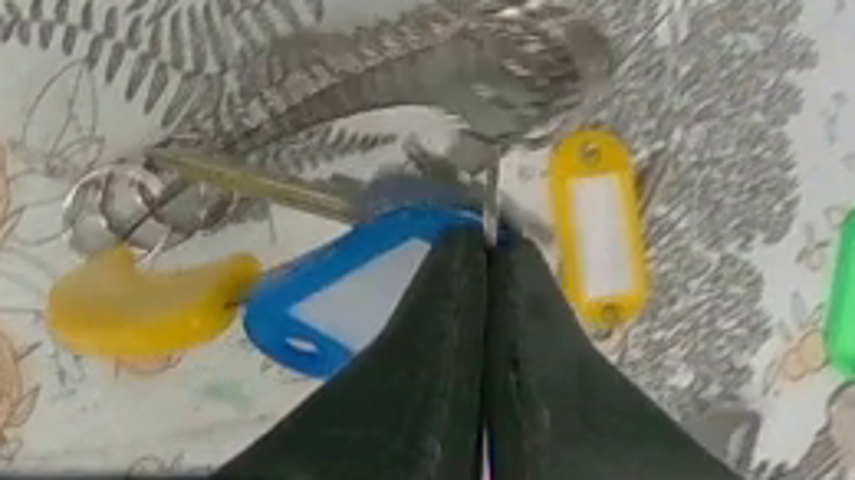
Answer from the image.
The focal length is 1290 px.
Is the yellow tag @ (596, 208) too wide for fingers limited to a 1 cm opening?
Yes
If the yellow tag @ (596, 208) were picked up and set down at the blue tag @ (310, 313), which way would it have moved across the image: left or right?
Left
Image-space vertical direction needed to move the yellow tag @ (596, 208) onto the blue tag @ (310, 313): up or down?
Down
